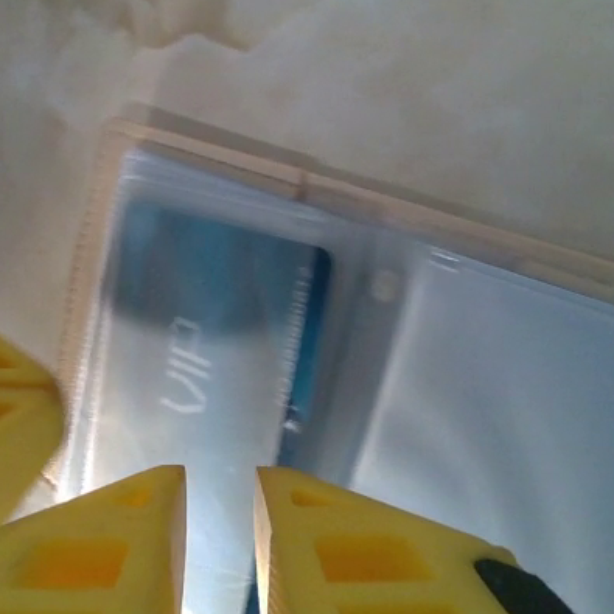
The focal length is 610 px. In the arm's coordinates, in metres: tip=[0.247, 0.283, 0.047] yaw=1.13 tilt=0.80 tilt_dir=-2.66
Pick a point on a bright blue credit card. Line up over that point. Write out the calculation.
Bright blue credit card: at (212, 310)
Going straight down, the gripper lands at: (331, 446)
Offset right in the image ≈ -0.026 m
Offset up in the image ≈ 0.027 m
Image right, in the arm's axes = (cos(yaw), sin(yaw)) = (cos(1.13), sin(1.13)) = (0.427, 0.904)
Image up, in the arm's axes = (-sin(yaw), cos(yaw)) = (-0.904, 0.427)
Move = offset right × image right + offset up × image up = -0.026 × (0.427, 0.904) + 0.027 × (-0.904, 0.427) = (-0.036, -0.012) m
Target = tip + move = (0.247, 0.283) + (-0.036, -0.012) = (0.211, 0.271) m
Length of the move = √((-0.036)² + (-0.012)²) = 0.038 m
Lined up before the move (within 0.02 m)? 0.038 ≥ 0.02, so no
